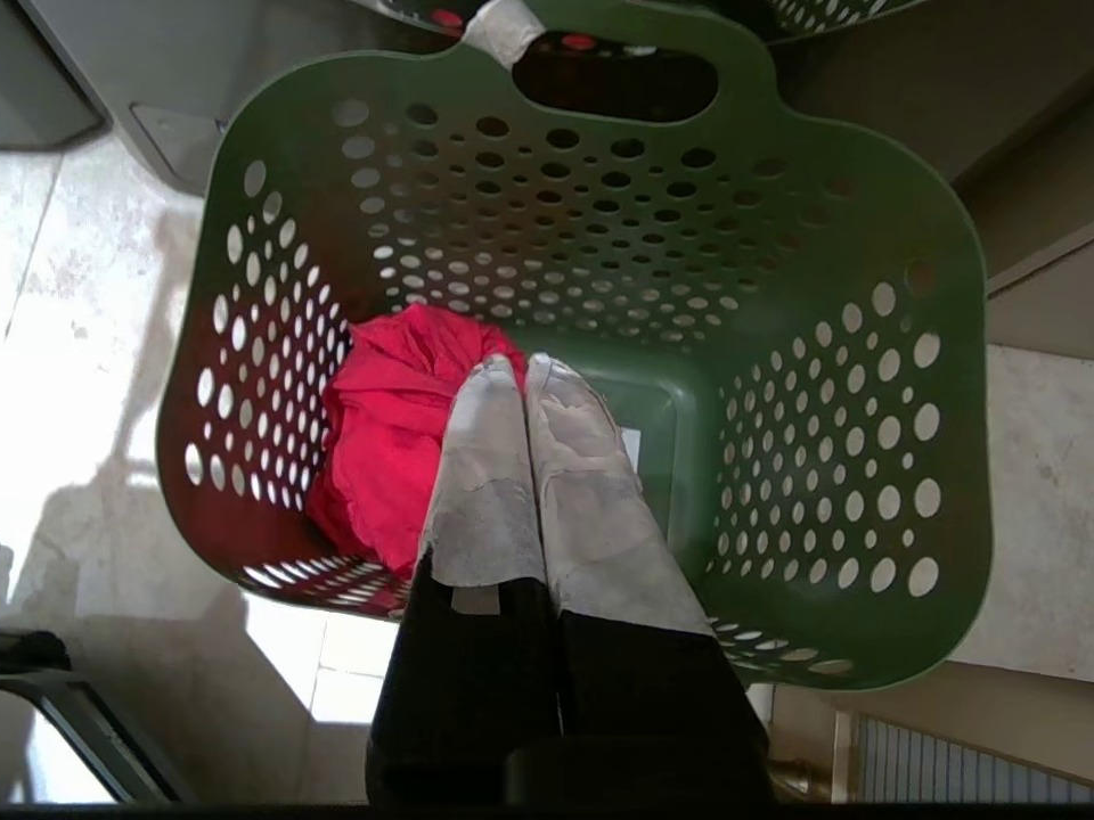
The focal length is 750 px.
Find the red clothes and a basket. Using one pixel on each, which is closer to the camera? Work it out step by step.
Red clothes: at (384, 443), depth: about 55.0 cm
Basket: at (582, 216), depth: about 47.7 cm
Compare the depths: 47.7 < 55.0
Closer: basket
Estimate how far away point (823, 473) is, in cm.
46.9
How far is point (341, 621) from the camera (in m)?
0.606
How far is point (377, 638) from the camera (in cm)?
60.6
